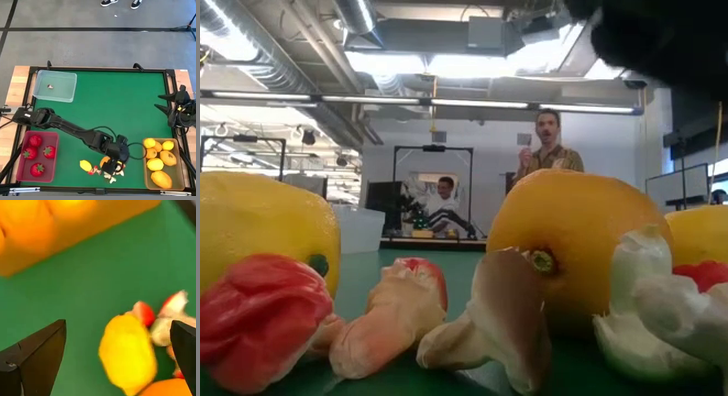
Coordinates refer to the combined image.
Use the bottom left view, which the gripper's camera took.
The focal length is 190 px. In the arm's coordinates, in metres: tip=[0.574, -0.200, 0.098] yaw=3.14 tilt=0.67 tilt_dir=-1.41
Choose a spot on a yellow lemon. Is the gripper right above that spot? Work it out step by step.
Yellow lemon: pixel (127, 354)
Spot straight below the gripper: (123, 336)
Offset right in the picture ≈ 0.003 m
Offset up in the picture ≈ -0.015 m
Picture right, in the arm's axes = (cos(yaw), sin(yaw)) = (cos(3.14), sin(3.14)) = (-1.000, 0.002)
Picture up, in the arm's axes = (-sin(yaw), cos(yaw)) = (-0.002, -1.000)
Move = offset right · picture right + offset up · picture up = 0.003 · (-1.000, 0.002) + (-0.015) · (-0.002, -1.000) = (-0.003, 0.015) m
New position = tip + move = (0.574, -0.200) + (-0.003, 0.015) = (0.571, -0.185) m
Length of the move = √((-0.003)² + 0.015²) = 0.015 m
Lined up (within 0.02 m)? 0.015 < 0.02, so yes
